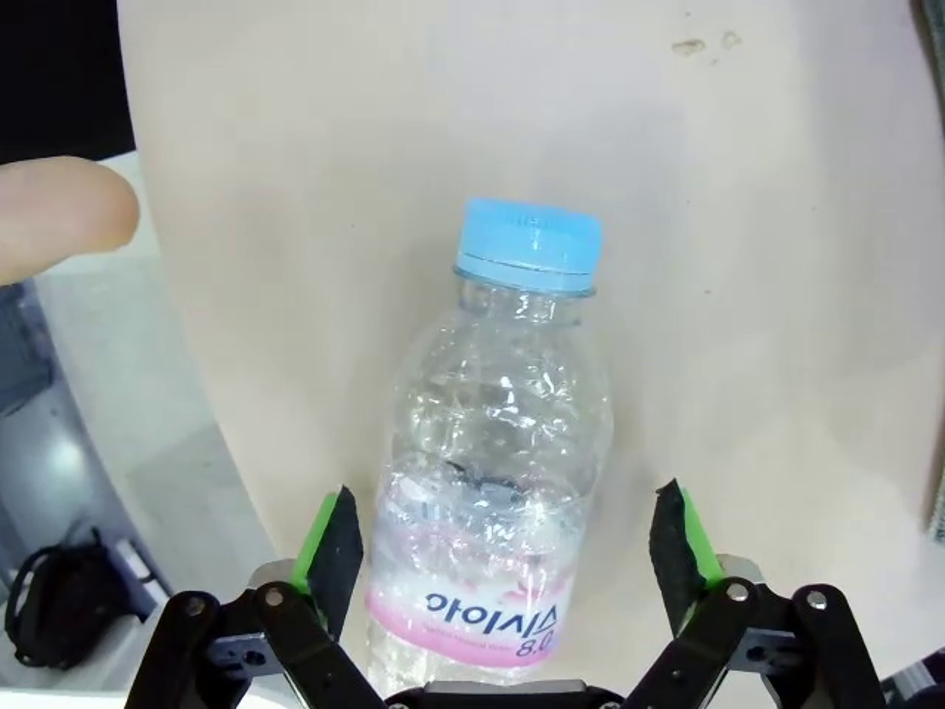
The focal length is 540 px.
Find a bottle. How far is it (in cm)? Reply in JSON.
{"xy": [499, 412], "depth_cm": 11.4}
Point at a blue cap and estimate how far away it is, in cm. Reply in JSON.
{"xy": [529, 247], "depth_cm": 10.4}
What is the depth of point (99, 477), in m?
1.269
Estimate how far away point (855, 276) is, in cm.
13.9
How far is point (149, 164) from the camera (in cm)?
13.8
